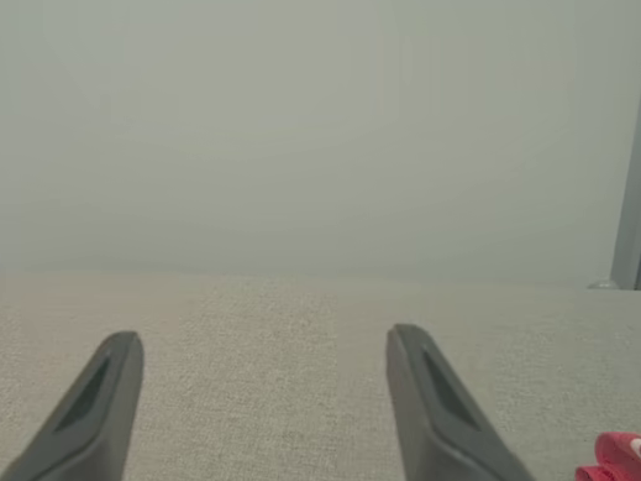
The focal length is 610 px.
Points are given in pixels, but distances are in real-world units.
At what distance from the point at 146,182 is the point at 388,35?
39.3 centimetres

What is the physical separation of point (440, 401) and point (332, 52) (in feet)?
2.390

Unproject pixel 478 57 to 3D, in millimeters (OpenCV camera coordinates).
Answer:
(181, -210, 751)

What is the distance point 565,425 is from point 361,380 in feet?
0.379

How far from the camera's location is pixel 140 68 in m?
0.826

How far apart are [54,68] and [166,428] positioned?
684mm

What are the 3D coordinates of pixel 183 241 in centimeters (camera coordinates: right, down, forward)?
(-21.0, 0.3, 91.5)

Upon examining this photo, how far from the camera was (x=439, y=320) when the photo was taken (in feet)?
1.492

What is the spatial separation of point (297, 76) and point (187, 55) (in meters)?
0.149

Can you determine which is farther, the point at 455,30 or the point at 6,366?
the point at 455,30

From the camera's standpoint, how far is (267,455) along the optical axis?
31.4cm

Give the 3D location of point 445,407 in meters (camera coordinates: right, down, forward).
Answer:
(0.018, 0.024, 0.087)

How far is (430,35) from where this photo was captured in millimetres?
751

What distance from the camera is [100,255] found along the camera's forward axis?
3.121ft

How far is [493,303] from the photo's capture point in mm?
485

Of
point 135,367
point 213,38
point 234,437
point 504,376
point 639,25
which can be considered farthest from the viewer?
point 213,38

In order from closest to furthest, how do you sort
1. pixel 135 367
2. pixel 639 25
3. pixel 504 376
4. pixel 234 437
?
pixel 135 367 < pixel 234 437 < pixel 504 376 < pixel 639 25

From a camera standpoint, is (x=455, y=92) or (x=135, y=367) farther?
(x=455, y=92)

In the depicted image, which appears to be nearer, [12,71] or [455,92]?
[455,92]

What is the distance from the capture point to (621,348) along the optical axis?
414mm

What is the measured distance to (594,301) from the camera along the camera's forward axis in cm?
48.5

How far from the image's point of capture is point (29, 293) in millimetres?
532

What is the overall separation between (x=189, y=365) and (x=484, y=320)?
8.50 inches
